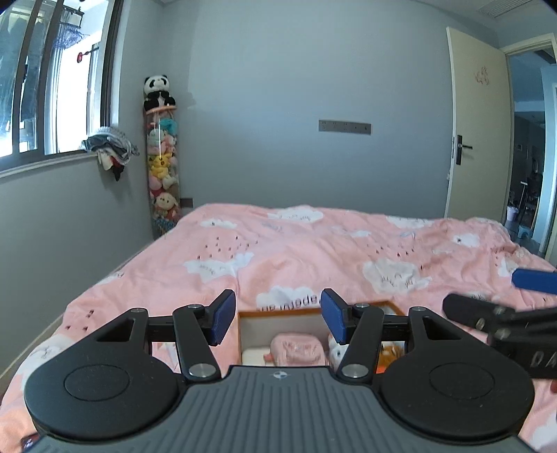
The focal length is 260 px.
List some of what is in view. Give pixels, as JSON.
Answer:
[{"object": "pouch", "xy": [298, 350]}]

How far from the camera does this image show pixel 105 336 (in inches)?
2.74

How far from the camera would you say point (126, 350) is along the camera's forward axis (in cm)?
6.1

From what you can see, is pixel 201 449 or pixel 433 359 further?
pixel 433 359

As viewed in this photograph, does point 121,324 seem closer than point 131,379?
No

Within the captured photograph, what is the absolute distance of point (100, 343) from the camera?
0.06 m

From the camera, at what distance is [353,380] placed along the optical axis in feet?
0.19

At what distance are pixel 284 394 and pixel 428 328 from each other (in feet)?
0.20

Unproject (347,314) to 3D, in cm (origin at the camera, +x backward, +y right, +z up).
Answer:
(-10.2, 2.7, -3.4)

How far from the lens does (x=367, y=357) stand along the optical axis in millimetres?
66

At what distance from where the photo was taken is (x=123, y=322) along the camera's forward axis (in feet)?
0.26

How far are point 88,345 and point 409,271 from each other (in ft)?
2.17

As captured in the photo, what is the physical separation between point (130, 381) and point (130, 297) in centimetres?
51.2

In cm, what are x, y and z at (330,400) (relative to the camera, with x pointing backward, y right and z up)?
(-5.0, 1.1, -3.8)

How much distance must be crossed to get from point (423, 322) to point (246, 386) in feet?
0.22

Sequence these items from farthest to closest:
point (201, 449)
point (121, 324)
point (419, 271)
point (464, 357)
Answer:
point (419, 271) → point (121, 324) → point (464, 357) → point (201, 449)

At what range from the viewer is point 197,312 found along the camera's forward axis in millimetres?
97

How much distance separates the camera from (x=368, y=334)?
0.08m
